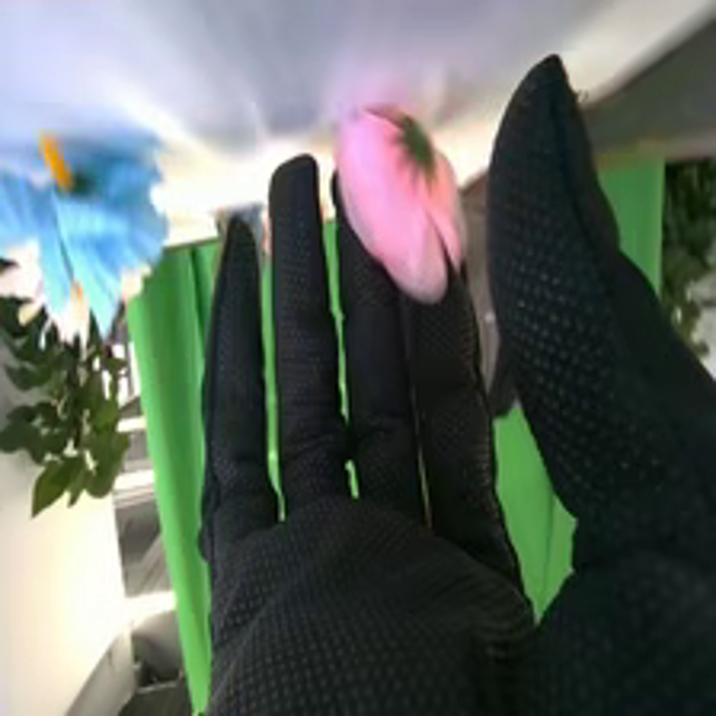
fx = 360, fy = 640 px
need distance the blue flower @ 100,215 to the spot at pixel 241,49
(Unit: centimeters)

6.0 cm

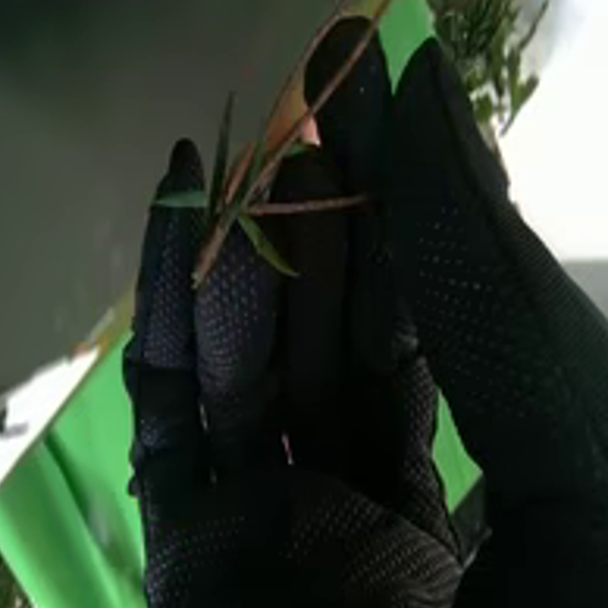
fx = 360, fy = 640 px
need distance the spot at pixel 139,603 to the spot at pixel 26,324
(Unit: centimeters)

137.3 cm

